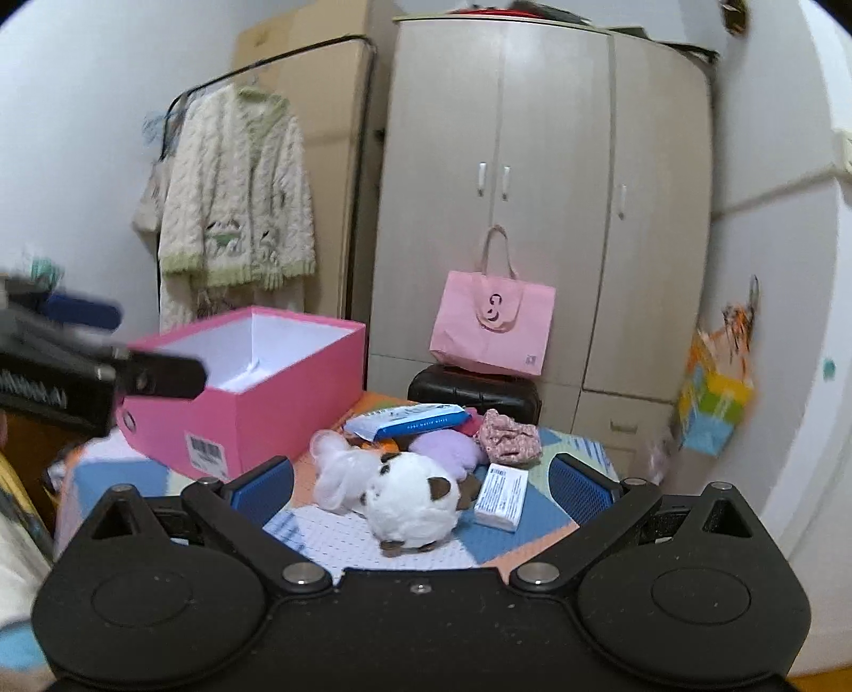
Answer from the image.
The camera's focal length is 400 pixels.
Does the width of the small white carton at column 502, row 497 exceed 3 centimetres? Yes.
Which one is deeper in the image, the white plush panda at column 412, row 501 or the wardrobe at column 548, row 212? I'd go with the wardrobe.
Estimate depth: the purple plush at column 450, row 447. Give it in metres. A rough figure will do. Depth: 0.41 metres.
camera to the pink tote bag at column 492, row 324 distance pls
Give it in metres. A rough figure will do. Maybe 1.08 metres.
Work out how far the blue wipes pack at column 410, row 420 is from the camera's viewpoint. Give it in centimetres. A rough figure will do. The blue wipes pack at column 410, row 420 sits about 41 centimetres away.
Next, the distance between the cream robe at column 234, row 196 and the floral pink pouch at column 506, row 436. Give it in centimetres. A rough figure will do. Around 105 centimetres, point to point.
